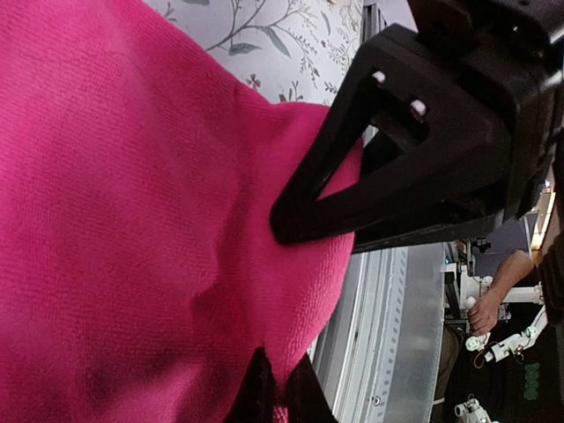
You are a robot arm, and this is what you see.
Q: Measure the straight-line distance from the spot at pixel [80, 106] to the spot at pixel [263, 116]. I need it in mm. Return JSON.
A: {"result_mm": 76}
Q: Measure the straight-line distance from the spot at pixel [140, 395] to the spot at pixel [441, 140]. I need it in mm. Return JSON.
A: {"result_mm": 105}
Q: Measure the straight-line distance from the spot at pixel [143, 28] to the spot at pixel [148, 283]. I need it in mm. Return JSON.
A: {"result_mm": 85}
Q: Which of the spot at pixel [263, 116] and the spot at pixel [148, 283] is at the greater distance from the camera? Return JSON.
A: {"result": "spot at pixel [263, 116]"}
